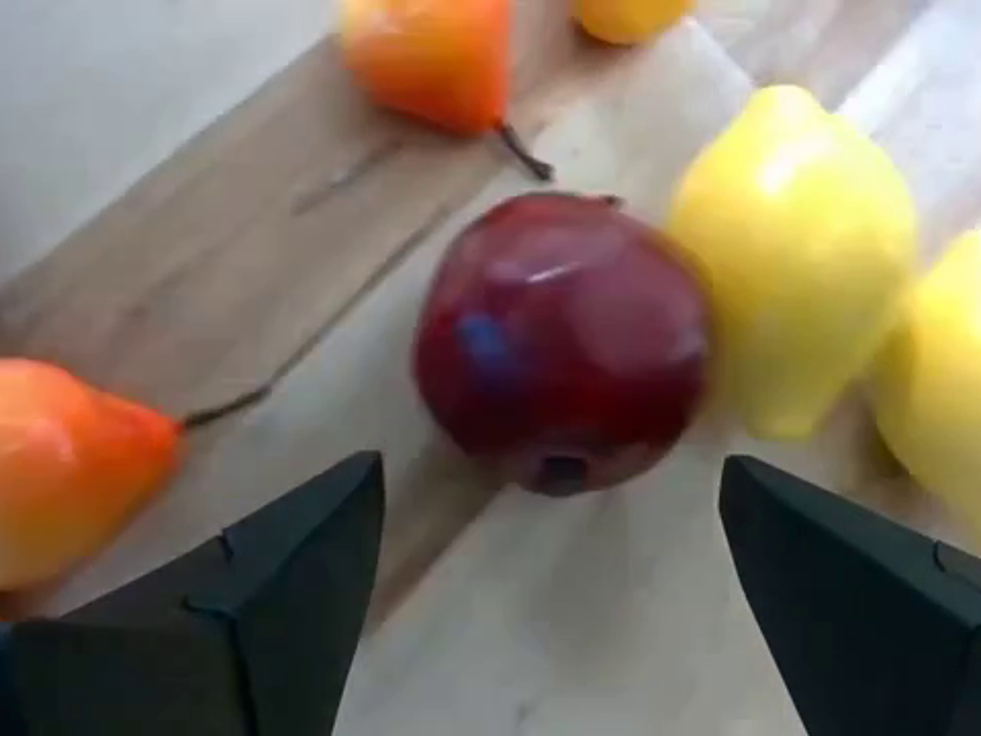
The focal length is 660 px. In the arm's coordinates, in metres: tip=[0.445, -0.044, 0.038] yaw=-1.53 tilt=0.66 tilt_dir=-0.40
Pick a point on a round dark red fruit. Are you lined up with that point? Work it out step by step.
Round dark red fruit: pixel (561, 342)
Going straight down, the gripper lands at: (549, 488)
Error right in the image ≈ -0.006 m
Error up in the image ≈ 0.019 m
Image right, in the arm's axes = (cos(yaw), sin(yaw)) = (cos(-1.53), sin(-1.53)) = (0.041, -0.999)
Image up, in the arm's axes = (-sin(yaw), cos(yaw)) = (0.999, 0.041)
Move = error right · image right + error up · image up = -0.006 · (0.041, -0.999) + 0.019 · (0.999, 0.041) = (0.019, 0.007) m
Target = tip + move = (0.445, -0.044) + (0.019, 0.007) = (0.464, -0.037) m
Length of the move = √(0.019² + 0.007²) = 0.02025 m
Lined up (within 0.02 m)? 0.02025 ≥ 0.02, so no
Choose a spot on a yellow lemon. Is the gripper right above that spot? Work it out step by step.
Yellow lemon: pixel (798, 258)
Going straight down, the gripper lands at: (549, 488)
Error right in the image ≈ 0.037 m
Error up in the image ≈ 0.037 m
Image right, in the arm's axes = (cos(yaw), sin(yaw)) = (cos(-1.53), sin(-1.53)) = (0.041, -0.999)
Image up, in the arm's axes = (-sin(yaw), cos(yaw)) = (0.999, 0.041)
Move = error right · image right + error up · image up = 0.037 · (0.041, -0.999) + 0.037 · (0.999, 0.041) = (0.038, -0.035) m
Target = tip + move = (0.445, -0.044) + (0.038, -0.035) = (0.483, -0.079) m
Length of the move = √(0.038² + (-0.035)²) = 0.052 m
Lined up (within 0.02 m)? 0.052 ≥ 0.02, so no
